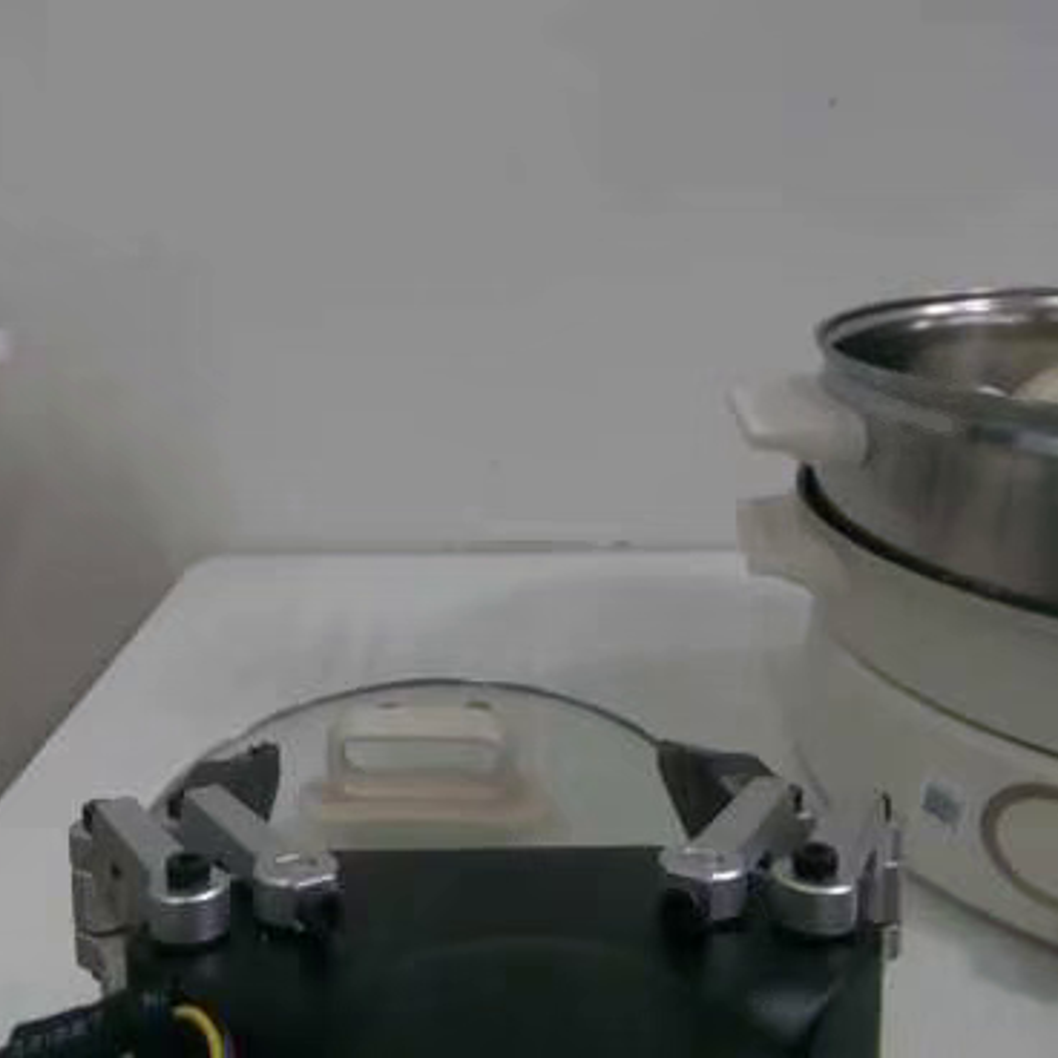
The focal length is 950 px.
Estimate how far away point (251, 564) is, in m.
0.791
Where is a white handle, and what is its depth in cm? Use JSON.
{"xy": [794, 421], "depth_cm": 39.8}
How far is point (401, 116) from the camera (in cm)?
67.3
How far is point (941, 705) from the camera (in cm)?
37.2
